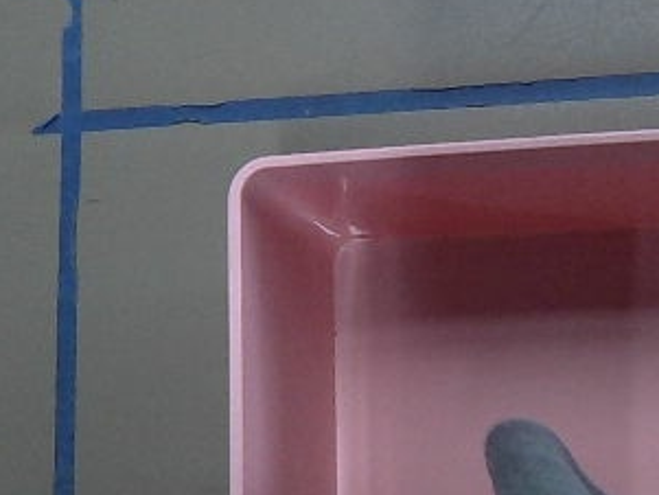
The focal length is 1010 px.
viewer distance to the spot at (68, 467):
0.47 m.
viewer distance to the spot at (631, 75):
0.44 m.
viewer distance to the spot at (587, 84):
0.44 m.
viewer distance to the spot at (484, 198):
0.39 m.
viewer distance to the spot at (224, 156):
0.48 m.
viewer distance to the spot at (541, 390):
0.42 m.
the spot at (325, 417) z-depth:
0.42 m.
